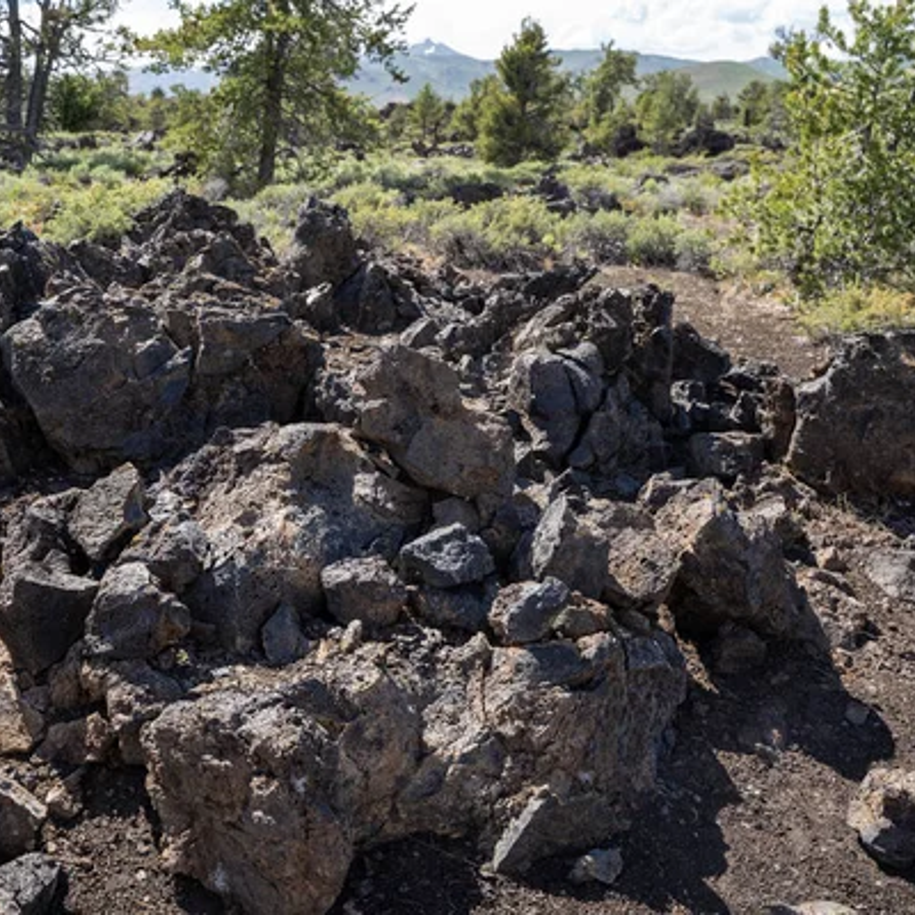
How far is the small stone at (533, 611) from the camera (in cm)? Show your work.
Edge pixels: (490, 605), (567, 605)
True span ≈ 34.7 cm
Apparent span = 567 - 490 = 77 px
Focal length ≈ 940 px
Depth = focal length × true span / apparent span = 940 × 34.7 / 77 = 423.6 cm
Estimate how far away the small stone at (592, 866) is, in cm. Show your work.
Edge pixels: (571, 867), (623, 866)
True span ≈ 20.6 cm
Apparent span = √((623 - 571)² + (867 - 866)²) = 52 px
Depth = focal length × true span / apparent span = 940 × 20.6 / 52 = 372.4 cm
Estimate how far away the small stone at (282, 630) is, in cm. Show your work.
Edge pixels: (283, 602), (283, 665)
True span ≈ 28.6 cm
Apparent span = 665 - 602 = 63 px
Depth = focal length × true span / apparent span = 940 × 28.6 / 63 = 426.7 cm
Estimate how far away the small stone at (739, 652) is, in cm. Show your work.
Edge pixels: (712, 650), (767, 650)
True span ≈ 29.9 cm
Apparent span = 767 - 712 = 55 px
Depth = focal length × true span / apparent span = 940 × 29.9 / 55 = 511.0 cm
